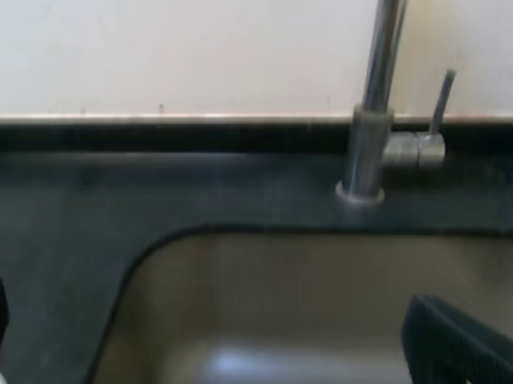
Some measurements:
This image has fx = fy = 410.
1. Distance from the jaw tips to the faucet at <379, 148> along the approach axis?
0.298 m.
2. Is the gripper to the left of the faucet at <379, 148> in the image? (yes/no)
Yes.
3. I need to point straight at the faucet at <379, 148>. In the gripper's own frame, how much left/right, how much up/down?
0.168 m to the right, 0.103 m down.
